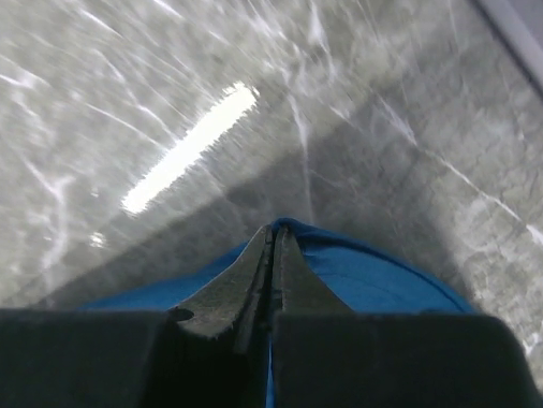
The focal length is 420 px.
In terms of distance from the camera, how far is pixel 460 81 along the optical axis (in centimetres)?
20.2

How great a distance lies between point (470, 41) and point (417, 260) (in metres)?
0.13

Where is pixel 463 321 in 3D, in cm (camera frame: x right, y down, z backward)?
(1.5, 0.9, -3.3)

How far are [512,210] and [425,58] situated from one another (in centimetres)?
9.8

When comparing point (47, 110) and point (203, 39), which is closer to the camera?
point (203, 39)

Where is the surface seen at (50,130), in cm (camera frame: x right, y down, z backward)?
(-13.6, -4.6, -26.4)

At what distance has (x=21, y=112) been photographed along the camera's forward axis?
26.2 cm

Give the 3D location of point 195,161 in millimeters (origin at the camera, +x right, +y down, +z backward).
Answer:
(-45, -25, -253)

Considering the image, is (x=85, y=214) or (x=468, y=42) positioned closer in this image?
(x=468, y=42)

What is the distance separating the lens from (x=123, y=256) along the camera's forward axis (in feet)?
0.98

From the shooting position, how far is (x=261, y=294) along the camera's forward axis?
0.301 feet

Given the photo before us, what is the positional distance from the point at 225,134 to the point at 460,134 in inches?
5.03

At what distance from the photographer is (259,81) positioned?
0.733 ft

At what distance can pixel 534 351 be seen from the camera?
264 mm

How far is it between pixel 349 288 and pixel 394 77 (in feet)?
0.43

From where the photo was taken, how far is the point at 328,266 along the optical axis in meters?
0.26

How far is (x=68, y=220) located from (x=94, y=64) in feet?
0.37

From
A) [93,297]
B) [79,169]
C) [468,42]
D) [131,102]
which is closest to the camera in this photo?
[468,42]

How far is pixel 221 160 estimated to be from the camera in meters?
0.25

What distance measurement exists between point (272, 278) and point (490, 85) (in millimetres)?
163

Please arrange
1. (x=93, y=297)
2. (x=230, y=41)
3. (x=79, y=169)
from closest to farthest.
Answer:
(x=230, y=41)
(x=79, y=169)
(x=93, y=297)

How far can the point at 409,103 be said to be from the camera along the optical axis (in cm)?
21.2

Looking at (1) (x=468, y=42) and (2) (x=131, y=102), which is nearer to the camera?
(1) (x=468, y=42)
